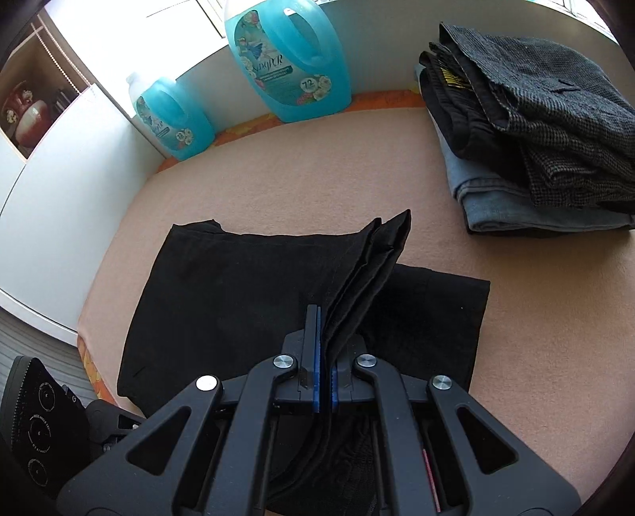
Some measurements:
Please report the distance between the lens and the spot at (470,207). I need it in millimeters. About 146 millimeters from the camera.
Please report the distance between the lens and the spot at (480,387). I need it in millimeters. About 117 millimeters from the camera.
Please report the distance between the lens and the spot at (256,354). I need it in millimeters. About 169 millimeters from the camera.
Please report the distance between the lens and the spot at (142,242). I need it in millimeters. About 384 millimeters from the camera.
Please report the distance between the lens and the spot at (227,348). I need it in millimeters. About 183 millimeters from the camera.
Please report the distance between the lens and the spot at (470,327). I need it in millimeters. About 129 millimeters from the camera.
